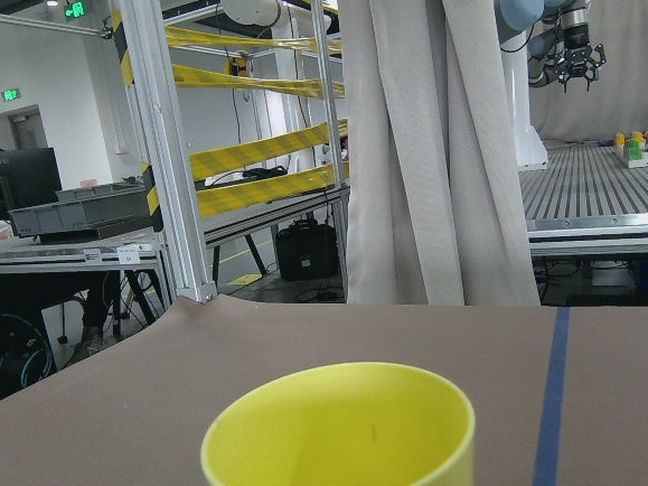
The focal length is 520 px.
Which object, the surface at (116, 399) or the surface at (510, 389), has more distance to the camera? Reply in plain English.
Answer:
The surface at (116, 399) is further away.
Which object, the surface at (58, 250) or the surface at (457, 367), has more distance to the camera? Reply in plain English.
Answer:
The surface at (58, 250) is further away.
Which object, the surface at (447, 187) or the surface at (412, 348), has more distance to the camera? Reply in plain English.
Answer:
The surface at (447, 187) is further away.
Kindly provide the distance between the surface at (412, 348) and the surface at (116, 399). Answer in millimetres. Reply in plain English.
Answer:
That's roughly 226 mm.
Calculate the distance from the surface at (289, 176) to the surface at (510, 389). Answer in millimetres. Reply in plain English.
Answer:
Approximately 1752 mm.
